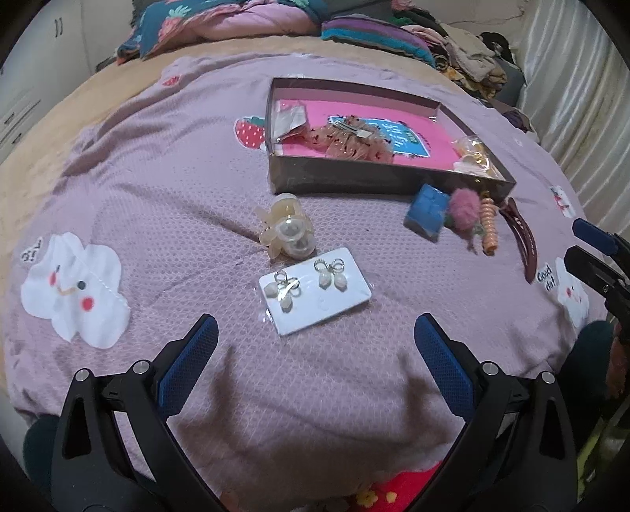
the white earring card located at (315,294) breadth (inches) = 1.6
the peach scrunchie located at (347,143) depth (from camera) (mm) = 220
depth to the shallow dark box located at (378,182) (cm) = 20.6
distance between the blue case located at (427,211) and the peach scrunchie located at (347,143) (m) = 0.102
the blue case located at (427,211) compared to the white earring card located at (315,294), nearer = white earring card
